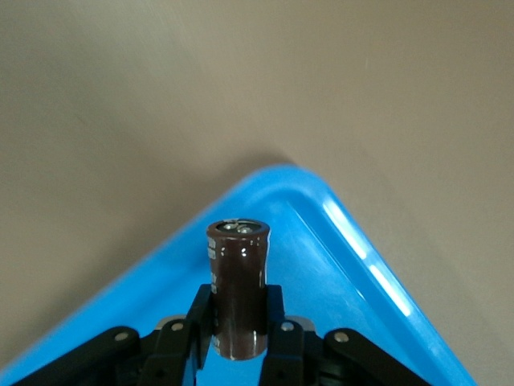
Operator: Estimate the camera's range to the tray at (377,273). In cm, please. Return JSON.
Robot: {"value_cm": 19.2}
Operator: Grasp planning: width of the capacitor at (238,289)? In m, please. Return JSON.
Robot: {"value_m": 0.025}
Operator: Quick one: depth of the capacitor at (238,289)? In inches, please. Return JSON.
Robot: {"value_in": 5.3}
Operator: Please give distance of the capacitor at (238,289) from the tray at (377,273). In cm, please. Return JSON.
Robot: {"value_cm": 9.9}
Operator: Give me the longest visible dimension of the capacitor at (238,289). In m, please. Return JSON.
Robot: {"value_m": 0.065}
